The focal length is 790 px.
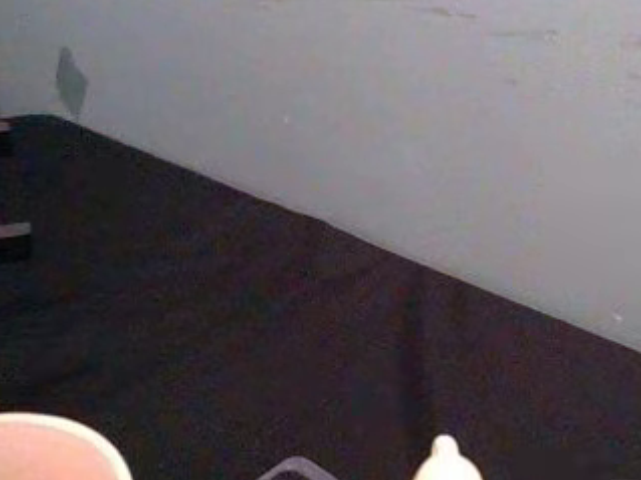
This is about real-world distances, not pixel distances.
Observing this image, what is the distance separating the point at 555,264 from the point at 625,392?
3.73 inches

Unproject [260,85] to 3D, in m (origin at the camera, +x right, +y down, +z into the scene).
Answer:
(-0.045, -0.118, 0.617)

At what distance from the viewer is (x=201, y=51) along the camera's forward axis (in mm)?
655

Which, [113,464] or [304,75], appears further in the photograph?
[304,75]

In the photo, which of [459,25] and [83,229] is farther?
[83,229]

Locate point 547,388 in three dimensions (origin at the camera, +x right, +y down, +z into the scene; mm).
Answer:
(122, 80, 414)

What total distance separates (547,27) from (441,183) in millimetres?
133

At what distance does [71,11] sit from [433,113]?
0.44m

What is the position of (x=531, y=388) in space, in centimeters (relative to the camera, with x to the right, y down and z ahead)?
(11.4, 8.0, 41.5)

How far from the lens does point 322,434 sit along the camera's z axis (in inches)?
15.76

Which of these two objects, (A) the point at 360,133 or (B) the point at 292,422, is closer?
(B) the point at 292,422

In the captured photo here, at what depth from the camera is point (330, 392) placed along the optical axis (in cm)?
42.9

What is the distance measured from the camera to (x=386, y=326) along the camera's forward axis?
0.48 meters

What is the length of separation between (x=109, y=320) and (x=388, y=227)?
198 mm

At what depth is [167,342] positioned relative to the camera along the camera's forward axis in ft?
1.59

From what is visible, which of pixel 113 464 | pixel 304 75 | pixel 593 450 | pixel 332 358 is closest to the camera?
pixel 113 464

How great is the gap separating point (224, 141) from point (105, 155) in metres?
0.15

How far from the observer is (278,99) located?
0.61 m

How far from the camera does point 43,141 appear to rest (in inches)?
32.23

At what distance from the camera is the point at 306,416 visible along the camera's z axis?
413 mm

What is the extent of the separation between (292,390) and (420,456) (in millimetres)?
87

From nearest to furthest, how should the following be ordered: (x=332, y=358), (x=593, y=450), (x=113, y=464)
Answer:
(x=113, y=464)
(x=593, y=450)
(x=332, y=358)

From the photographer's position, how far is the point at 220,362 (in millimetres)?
463
